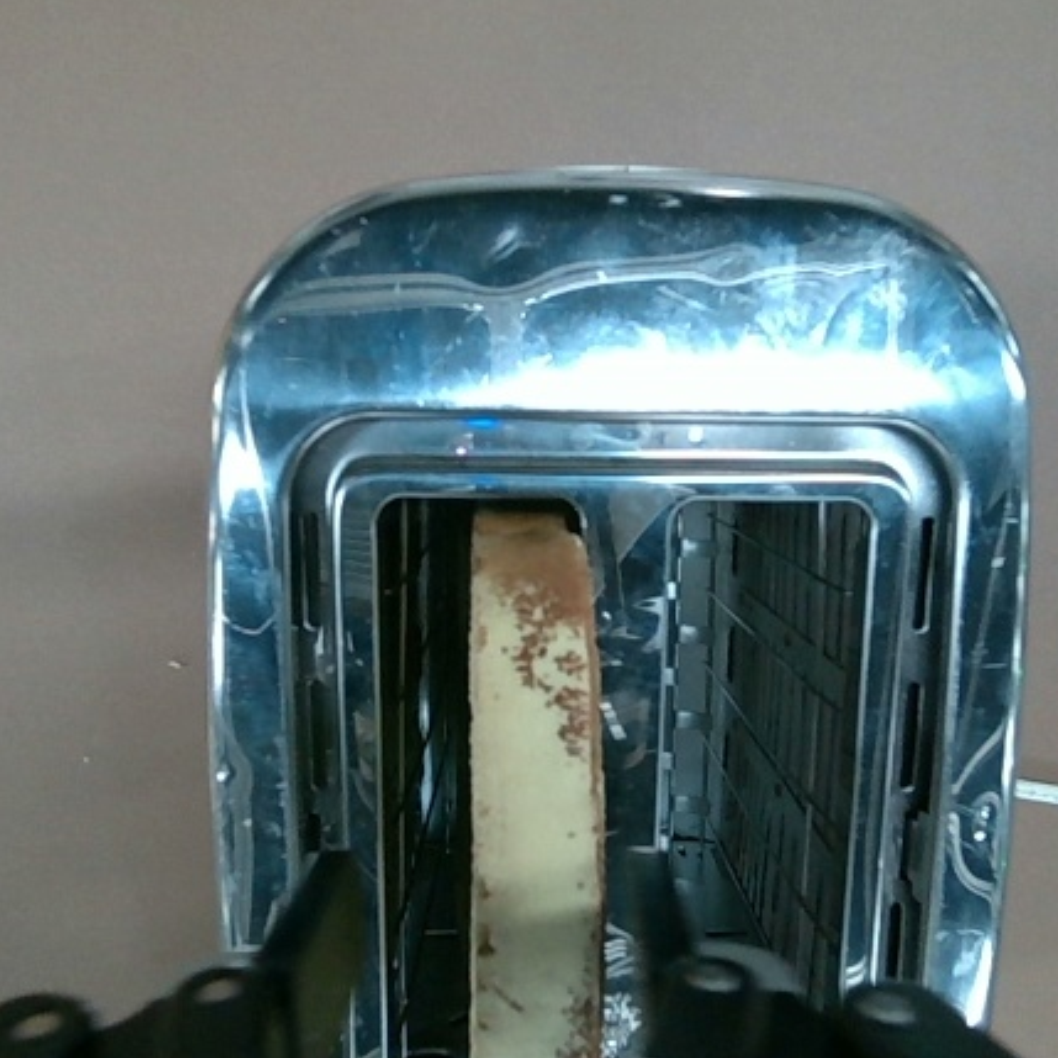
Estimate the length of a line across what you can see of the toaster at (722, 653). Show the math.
Physical size ≈ 14.9 cm
Opposite edges: (210, 653), (1019, 653)
Apparent size = 1019 - 210 = 809 px
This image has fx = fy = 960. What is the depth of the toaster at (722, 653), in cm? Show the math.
Distance = focal length × physical size / apparent size = 960 × 14.9 / 809 = 17.7 cm
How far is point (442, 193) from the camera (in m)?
0.161
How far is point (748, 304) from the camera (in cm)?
16.2
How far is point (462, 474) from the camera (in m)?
0.166
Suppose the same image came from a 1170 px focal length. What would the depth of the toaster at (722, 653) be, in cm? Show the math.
Distance = focal length × physical size / apparent size = 1170 × 14.9 / 809 = 21.5 cm
